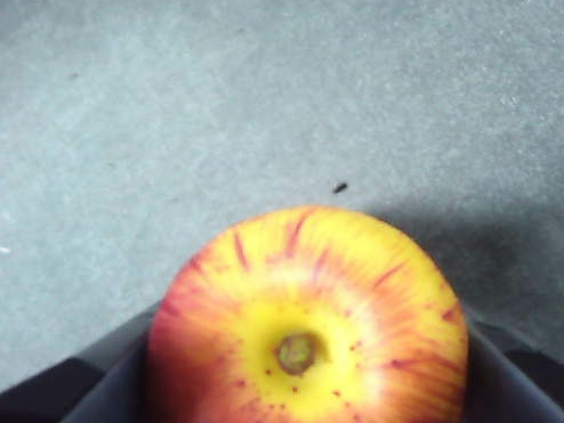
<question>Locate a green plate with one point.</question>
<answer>The camera can't see the green plate from here.</answer>
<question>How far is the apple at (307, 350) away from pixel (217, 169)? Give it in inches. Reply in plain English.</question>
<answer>Measured in 3D, the distance from the apple at (307, 350) to pixel (217, 169) is 3.5 in.</answer>
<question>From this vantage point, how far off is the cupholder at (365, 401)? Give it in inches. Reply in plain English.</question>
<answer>I can't see the cupholder here.</answer>
